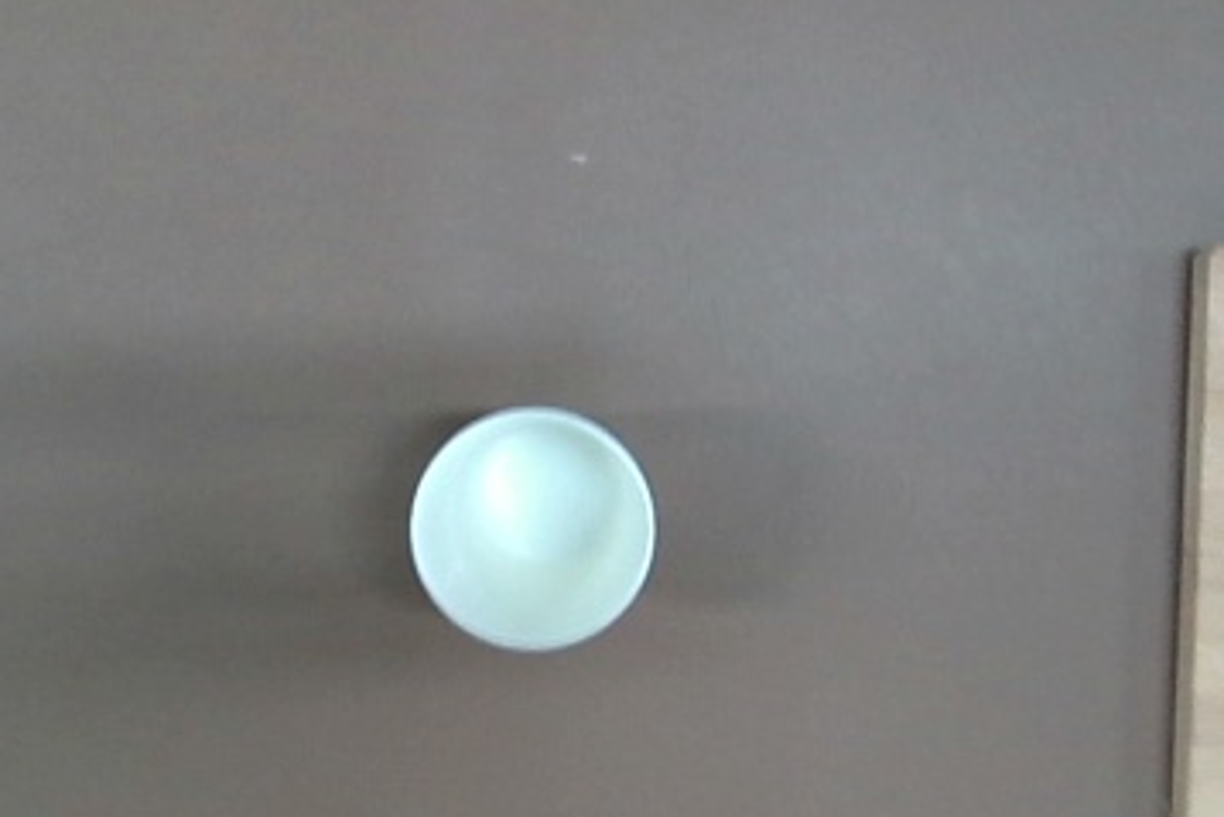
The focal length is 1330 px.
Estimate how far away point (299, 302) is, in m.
0.492
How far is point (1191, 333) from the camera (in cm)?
48.9
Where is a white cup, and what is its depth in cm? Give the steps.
Position in the image: (535, 507)
Opposite edges: (411, 529), (654, 529)
Span in the image = 654 - 411 = 243 px
Real span ≈ 7.8 cm
Distance from the camera = focal length * real span / span in the image = 1330 * 7.8 / 243 = 42.7 cm
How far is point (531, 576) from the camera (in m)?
0.455
